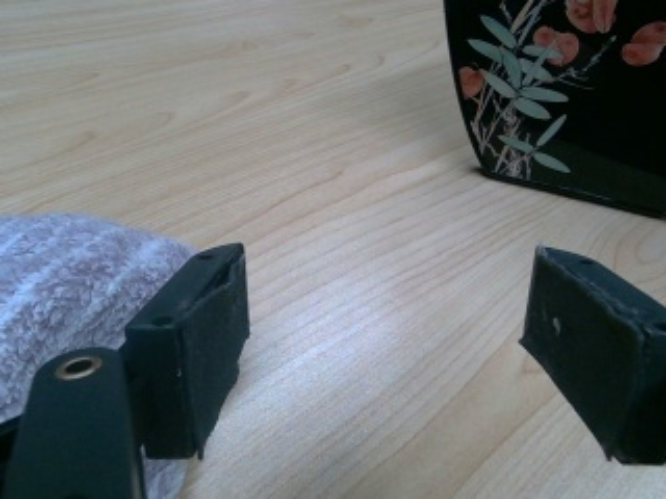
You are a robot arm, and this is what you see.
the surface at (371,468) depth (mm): 135
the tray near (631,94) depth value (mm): 194
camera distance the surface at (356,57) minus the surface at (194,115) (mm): 77
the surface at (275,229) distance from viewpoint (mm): 202
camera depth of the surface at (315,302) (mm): 176
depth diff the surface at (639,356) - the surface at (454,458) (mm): -79
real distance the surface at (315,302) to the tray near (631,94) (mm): 165
